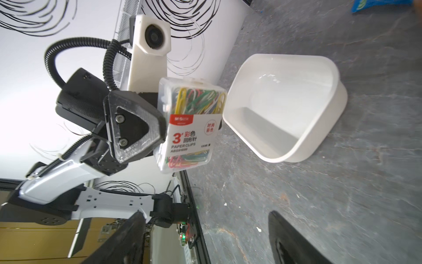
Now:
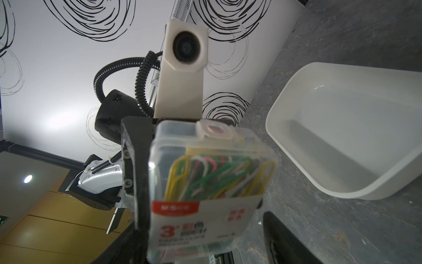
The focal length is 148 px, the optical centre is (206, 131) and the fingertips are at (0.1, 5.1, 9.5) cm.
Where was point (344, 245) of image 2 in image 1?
[285, 202]
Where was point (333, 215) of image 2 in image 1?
[278, 181]
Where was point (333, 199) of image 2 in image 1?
[277, 168]
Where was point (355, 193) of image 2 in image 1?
[286, 155]
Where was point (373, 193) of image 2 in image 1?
[297, 152]
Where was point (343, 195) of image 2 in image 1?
[278, 159]
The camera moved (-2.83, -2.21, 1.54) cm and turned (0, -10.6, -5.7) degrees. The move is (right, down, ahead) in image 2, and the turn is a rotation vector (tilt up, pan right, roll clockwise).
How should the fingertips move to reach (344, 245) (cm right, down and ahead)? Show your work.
Match in image 1: (285, 202)
Lens distortion: small
Without the rotation = (285, 202) rotated by (0, 10.6, 5.7) degrees = (316, 221)
Disparity in x = 316 - 344 = -28 px
Pixels from centre = 316 - 206 = 110 px
Depth = (focal length × move right - pixels from centre × move ahead) / disparity = (148 × (-2.83) - 110 × 1.54) / (-28) = (-418.84 - 169.4) / (-28) = -588.24 / (-28) = 21.0 cm
Right of the camera ≈ 19.6 cm
Down from the camera ≈ 15.1 cm
From the fingertips = (right, down, depth) - fingertips = (19.6, 15.1, 21.0) - (0.1, 5.1, 9.5) = (19.5, 10.0, 11.5) cm
Between the fingers? no
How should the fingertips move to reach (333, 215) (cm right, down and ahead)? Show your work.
Match in image 1: (278, 181)
Lens distortion: small
Without the rotation = (278, 181) rotated by (0, 10.6, 5.7) degrees = (309, 196)
Disparity in x = 309 - 333 = -24 px
Pixels from centre = 309 - 206 = 103 px
Depth = (focal length × move right - pixels from centre × move ahead) / disparity = (148 × (-2.83) - 103 × 1.54) / (-24) = (-418.84 - 158.62) / (-24) = -577.46 / (-24) = 24.1 cm
Right of the camera ≈ 20.9 cm
Down from the camera ≈ 12.9 cm
From the fingertips = (right, down, depth) - fingertips = (20.9, 12.9, 24.1) - (0.1, 5.1, 9.5) = (20.8, 7.8, 14.6) cm
Between the fingers? no
